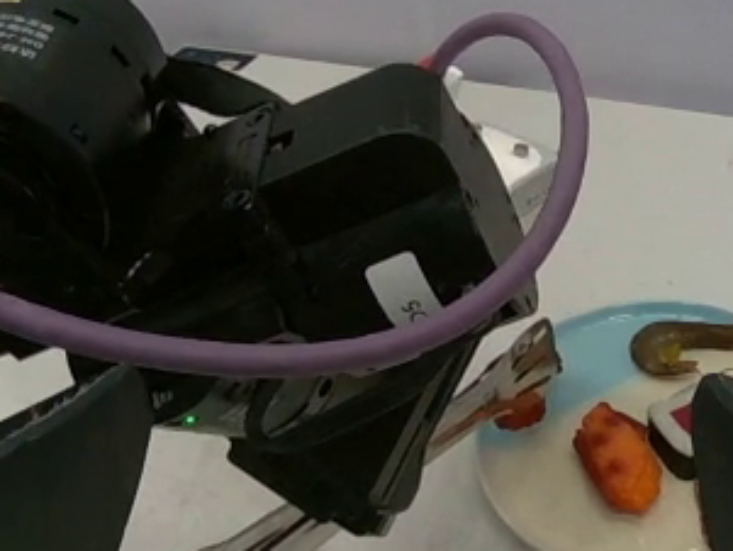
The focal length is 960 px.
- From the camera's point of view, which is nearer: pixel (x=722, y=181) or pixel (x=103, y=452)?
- Pixel (x=103, y=452).
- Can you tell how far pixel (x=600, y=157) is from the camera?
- 30.2in.
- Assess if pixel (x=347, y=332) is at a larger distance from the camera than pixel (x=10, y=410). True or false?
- False.
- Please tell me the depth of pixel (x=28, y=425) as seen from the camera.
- 4.7in.
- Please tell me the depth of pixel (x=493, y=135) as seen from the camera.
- 13.4in.
